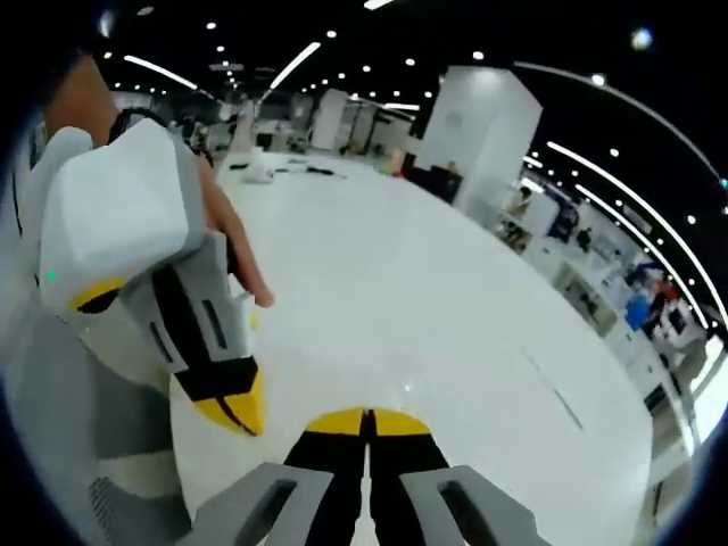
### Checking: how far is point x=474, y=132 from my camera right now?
approximately 7 feet

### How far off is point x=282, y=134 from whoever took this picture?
approximately 12 feet

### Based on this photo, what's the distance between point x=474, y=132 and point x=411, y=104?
approximately 11 feet

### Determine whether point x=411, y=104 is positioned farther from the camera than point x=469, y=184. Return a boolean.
true

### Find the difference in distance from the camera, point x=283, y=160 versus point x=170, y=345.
approximately 3 feet

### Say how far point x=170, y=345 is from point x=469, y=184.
approximately 9 feet

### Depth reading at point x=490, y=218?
approximately 8 feet

